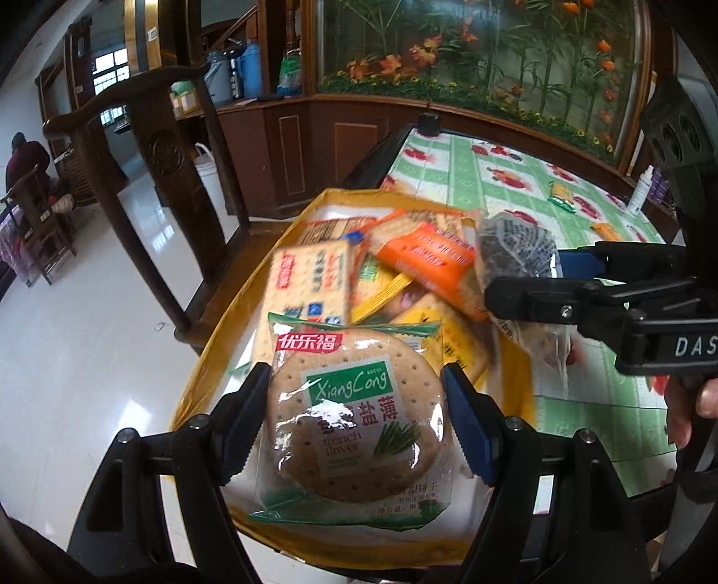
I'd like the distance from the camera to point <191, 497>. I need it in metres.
0.042 m
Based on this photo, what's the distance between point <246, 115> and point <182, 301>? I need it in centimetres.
98.4 cm
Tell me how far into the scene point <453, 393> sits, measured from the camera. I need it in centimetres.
9.5 cm
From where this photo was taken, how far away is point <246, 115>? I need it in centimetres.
108.3 cm
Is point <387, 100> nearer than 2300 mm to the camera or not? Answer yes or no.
Yes
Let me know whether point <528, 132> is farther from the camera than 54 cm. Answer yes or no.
Yes
